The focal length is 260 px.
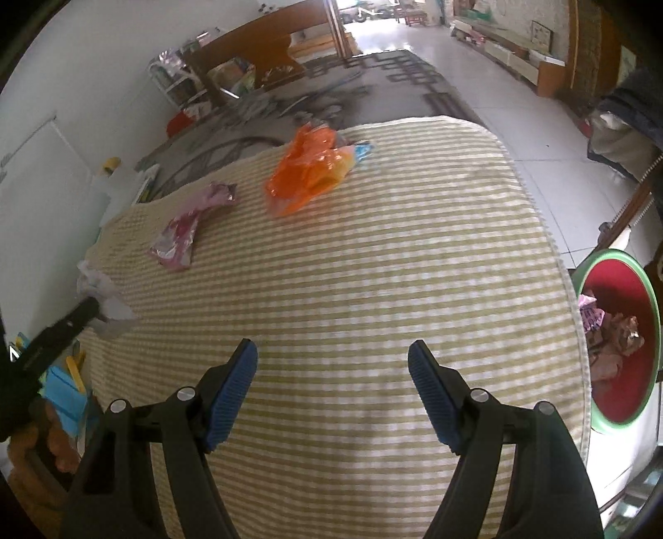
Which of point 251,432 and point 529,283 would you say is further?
point 251,432

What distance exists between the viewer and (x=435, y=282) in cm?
18.7

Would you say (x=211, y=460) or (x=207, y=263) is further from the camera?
(x=207, y=263)

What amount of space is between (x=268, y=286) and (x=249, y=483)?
0.615 ft

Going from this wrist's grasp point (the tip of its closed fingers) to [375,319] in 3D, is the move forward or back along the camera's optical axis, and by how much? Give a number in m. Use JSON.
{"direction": "forward", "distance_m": 0.062}

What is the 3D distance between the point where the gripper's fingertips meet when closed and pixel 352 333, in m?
0.065

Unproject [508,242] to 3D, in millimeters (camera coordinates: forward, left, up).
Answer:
(178, -150, 32)

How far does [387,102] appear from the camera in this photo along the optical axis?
306 millimetres

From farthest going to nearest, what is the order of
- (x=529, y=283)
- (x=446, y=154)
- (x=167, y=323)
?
(x=167, y=323) > (x=446, y=154) > (x=529, y=283)

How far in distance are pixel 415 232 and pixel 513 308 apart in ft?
0.343

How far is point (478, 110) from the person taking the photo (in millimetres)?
1265

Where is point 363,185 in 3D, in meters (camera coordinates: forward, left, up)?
(0.246, -0.032, 0.096)

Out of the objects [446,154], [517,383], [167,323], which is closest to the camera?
[517,383]

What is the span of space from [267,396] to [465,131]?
13.77 inches

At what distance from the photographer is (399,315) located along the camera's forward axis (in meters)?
0.187

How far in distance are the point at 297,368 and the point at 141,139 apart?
1.027m

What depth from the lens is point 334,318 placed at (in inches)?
7.95

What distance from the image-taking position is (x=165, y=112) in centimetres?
74.2

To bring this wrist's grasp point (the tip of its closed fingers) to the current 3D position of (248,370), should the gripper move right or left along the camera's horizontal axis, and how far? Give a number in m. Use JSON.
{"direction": "left", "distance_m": 0.037}

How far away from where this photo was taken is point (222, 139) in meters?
0.416

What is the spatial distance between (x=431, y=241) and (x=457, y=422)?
163 millimetres

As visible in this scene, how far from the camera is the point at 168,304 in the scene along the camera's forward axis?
10.73 inches

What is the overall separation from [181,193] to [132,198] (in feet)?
0.607

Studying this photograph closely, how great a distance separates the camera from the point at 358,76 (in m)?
0.373

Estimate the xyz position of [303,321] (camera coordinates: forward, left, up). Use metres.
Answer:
(0.209, 0.024, -0.035)

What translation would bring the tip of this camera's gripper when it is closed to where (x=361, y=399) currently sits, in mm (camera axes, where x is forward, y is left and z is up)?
(41, -21, -51)

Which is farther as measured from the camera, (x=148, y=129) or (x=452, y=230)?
(x=148, y=129)
